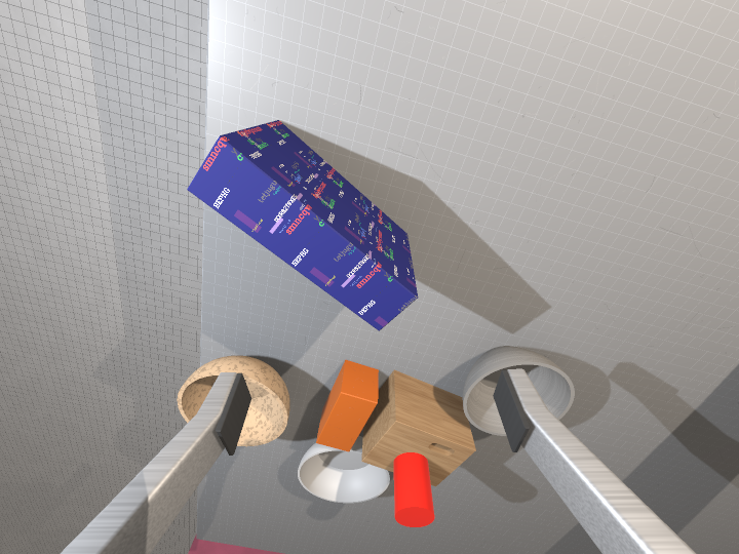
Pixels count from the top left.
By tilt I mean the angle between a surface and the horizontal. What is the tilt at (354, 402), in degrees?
1°

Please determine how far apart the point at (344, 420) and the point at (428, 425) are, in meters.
0.091 metres

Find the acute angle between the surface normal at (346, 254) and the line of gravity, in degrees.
0°

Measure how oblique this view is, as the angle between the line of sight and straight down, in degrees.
29°

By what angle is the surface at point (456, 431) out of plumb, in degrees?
0°

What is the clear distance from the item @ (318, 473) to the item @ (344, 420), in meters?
0.006 metres

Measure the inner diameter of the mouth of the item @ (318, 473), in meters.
0.115 metres

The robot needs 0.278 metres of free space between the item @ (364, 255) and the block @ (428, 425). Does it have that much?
nope

